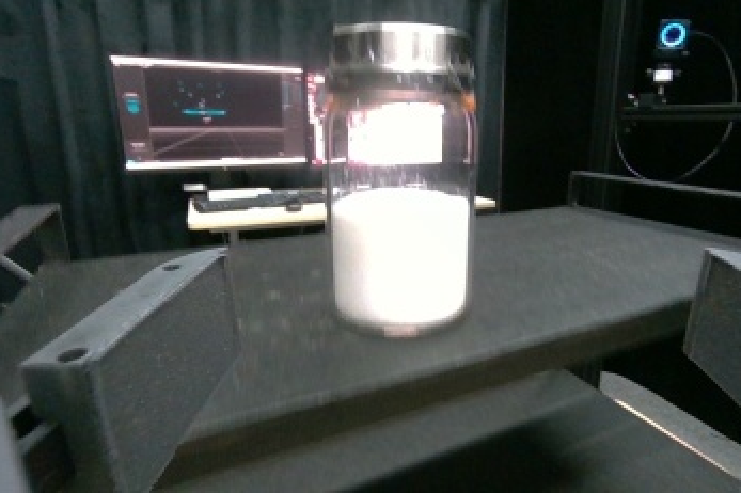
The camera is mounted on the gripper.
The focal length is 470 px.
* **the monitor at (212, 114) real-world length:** 2.3 ft
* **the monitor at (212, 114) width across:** 1.3 ft
